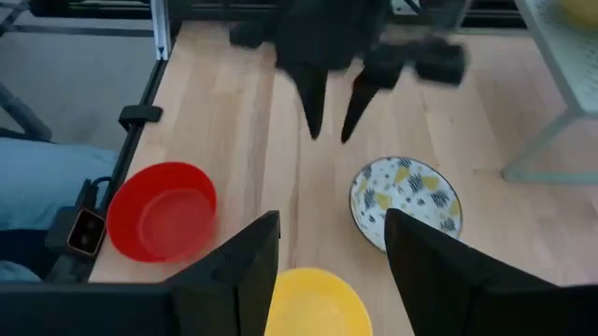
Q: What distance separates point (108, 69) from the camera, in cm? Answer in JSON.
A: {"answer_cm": 159.4}
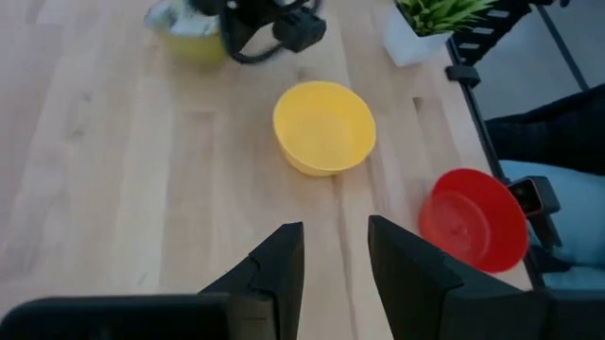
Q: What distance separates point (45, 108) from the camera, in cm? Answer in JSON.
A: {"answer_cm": 34.2}
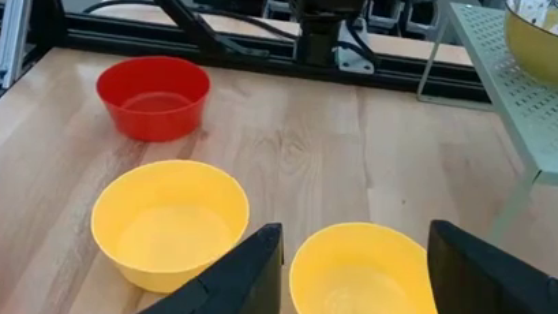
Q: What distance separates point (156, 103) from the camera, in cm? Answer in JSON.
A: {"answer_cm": 53.5}
